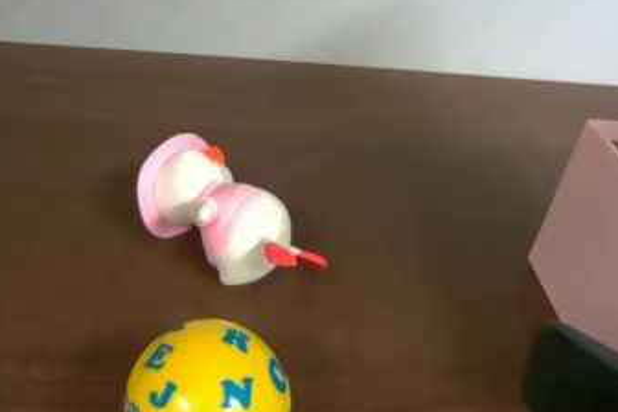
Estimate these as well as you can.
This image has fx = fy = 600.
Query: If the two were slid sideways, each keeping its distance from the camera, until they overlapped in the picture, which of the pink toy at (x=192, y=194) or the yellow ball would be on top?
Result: the yellow ball
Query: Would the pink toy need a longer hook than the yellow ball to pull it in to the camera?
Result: yes
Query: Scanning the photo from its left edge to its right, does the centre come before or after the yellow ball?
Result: after
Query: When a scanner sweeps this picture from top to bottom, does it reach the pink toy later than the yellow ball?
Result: no
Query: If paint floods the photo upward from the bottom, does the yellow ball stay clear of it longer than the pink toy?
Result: no
